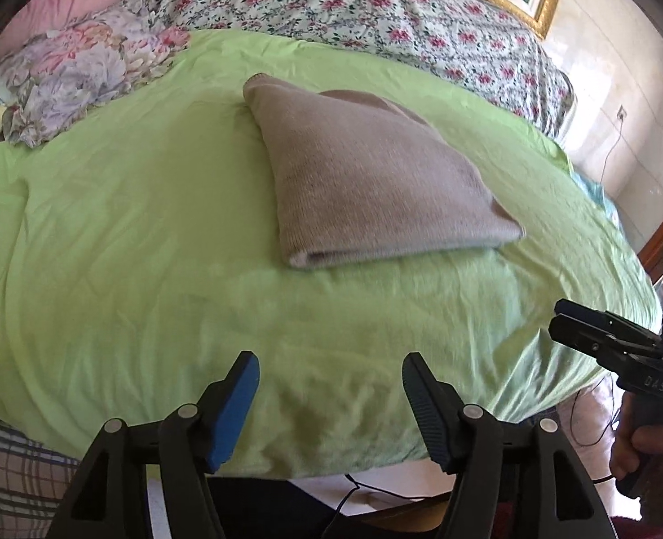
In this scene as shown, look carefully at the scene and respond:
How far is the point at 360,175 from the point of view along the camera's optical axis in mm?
181

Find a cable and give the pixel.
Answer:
(349, 494)

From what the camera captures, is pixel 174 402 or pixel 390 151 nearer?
pixel 174 402

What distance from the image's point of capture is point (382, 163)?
0.645ft

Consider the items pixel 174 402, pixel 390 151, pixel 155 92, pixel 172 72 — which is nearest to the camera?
pixel 174 402

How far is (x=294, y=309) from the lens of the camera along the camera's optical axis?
0.157 metres

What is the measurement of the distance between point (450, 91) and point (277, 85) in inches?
21.70

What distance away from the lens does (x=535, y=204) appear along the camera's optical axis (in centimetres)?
34.6

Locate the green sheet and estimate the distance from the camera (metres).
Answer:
[134,233], 0.159 metres

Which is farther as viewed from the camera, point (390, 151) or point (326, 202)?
point (390, 151)

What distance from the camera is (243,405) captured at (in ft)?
0.284

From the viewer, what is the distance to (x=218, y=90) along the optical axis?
0.367 m

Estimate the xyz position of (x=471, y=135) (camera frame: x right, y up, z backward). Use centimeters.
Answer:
(30.6, 29.9, -50.2)

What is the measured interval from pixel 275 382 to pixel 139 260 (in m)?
0.116

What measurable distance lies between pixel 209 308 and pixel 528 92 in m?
1.027

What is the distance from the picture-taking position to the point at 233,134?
0.890ft

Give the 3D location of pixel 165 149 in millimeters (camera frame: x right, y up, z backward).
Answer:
(-170, 126, -230)

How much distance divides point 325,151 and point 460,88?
679 mm

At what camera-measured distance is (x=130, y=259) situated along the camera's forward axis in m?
0.146

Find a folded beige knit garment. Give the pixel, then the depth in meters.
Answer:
(372, 181), 0.182 meters
